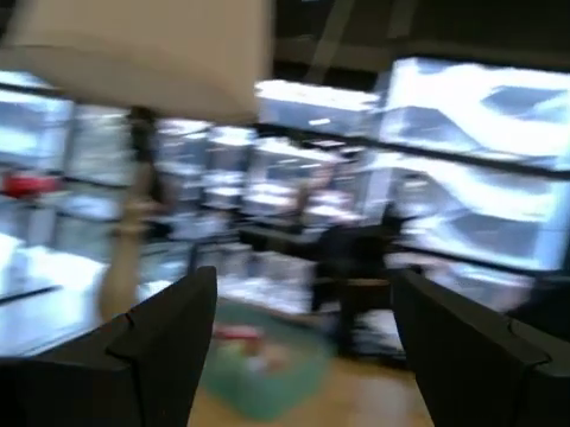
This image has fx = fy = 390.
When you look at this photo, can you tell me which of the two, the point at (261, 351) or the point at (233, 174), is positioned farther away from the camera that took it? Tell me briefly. The point at (233, 174) is more distant.
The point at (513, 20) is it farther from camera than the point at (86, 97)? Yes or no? yes
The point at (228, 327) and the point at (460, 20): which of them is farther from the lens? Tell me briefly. The point at (460, 20) is farther.
